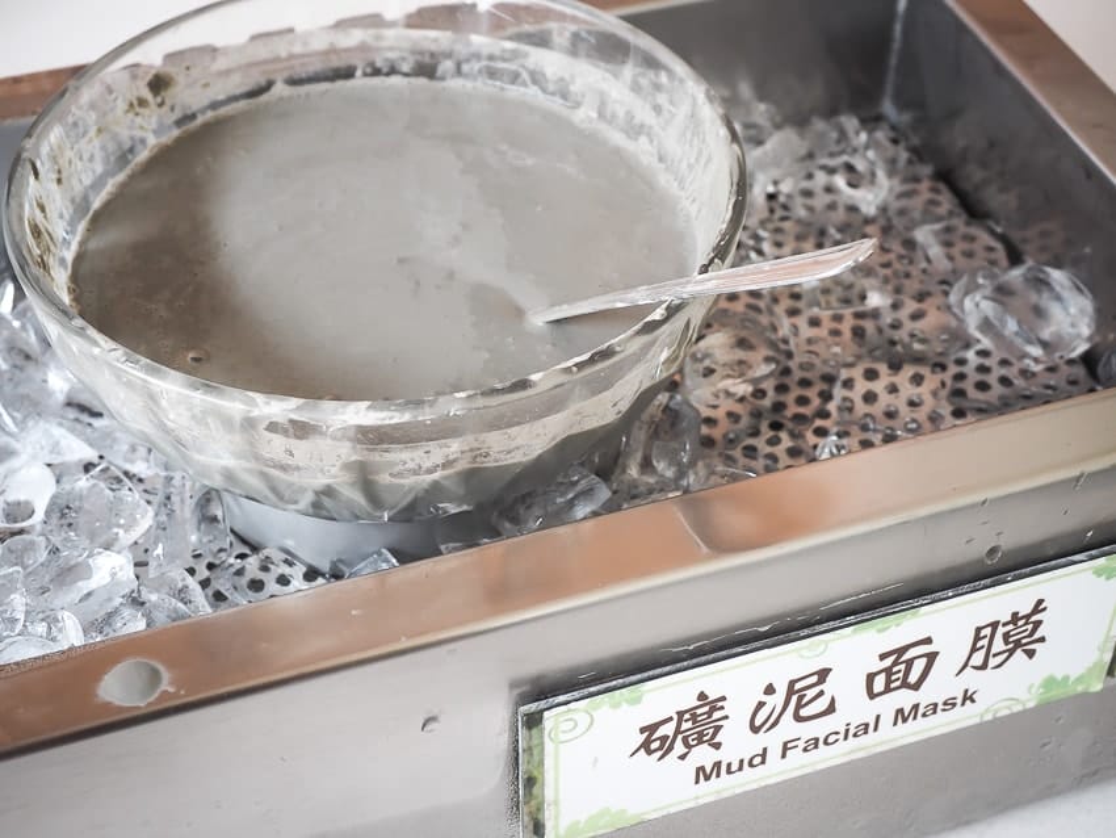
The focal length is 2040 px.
**Question:** Which of the ice cube at pixel (1027, 311) and the metal spoon is at the greater distance from the camera?
**Answer:** ice cube

**Question:** How far does the mud facial mask paste lie from the point of view of this shot? [centimeters] Leave out the unit.
**Answer:** 61.1

**Question:** Let me know the depth of the surface at (798, 684). [centimeters] Leave out the unit.
**Answer:** 55.5

**Question:** Please report the distance between the lens and the surface at (665, 679). [centimeters] Leave out the unit.
**Answer:** 53.6

**Question:** What is the direct line distance between the mud facial mask paste at pixel (374, 241) and the metal spoon at pixel (721, 280)? [centimeters] Leave out the unit.
**Answer:** 11.5

**Question:** How far is it from the ice cube at pixel (1027, 311) over to the surface at (798, 684)? [centimeters] Leave out the unit.
**Answer:** 19.3

**Question:** What's the z-distance of the surface at (842, 330) from the camera? [centimeters] Leave out the unit.
**Answer:** 70.4

